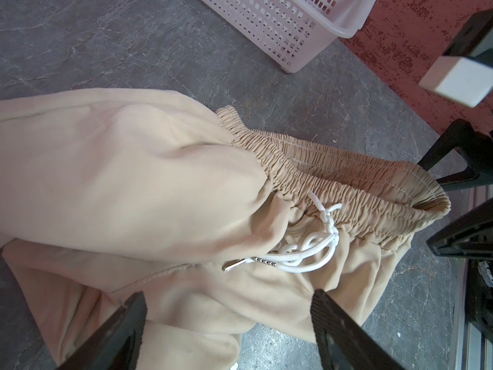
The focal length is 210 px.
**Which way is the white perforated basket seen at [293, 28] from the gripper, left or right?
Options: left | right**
right

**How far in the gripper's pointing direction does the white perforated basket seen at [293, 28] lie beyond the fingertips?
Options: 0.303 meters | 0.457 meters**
0.303 meters

